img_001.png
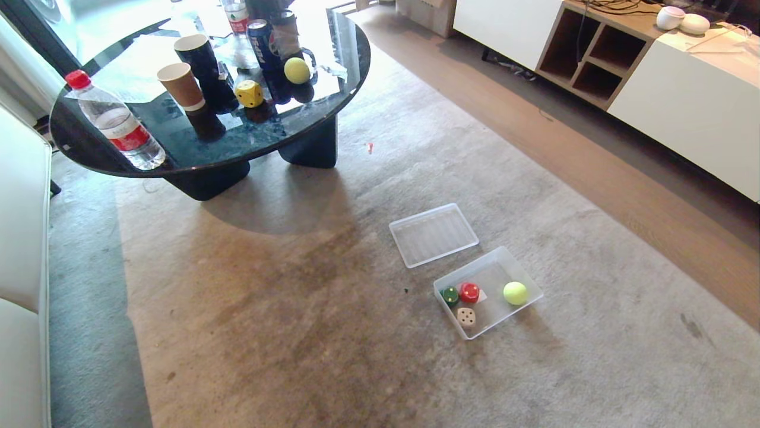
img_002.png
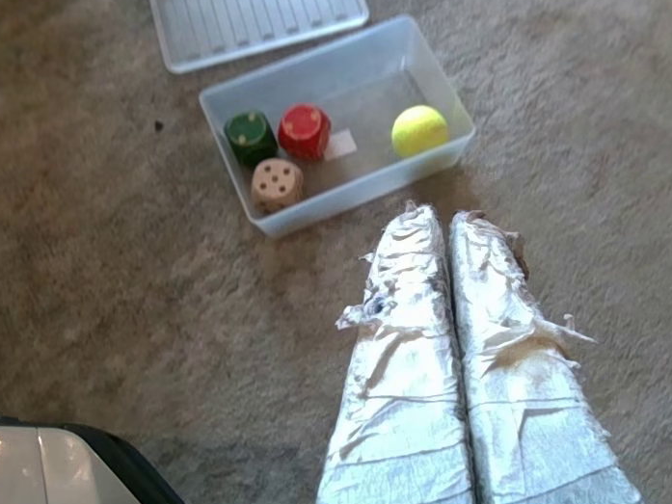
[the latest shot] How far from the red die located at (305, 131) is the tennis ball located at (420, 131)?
13.2 cm.

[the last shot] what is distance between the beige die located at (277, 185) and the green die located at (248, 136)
7.0 cm.

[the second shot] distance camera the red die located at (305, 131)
72.1 cm.

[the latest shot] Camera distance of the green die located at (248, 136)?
72.0 cm.

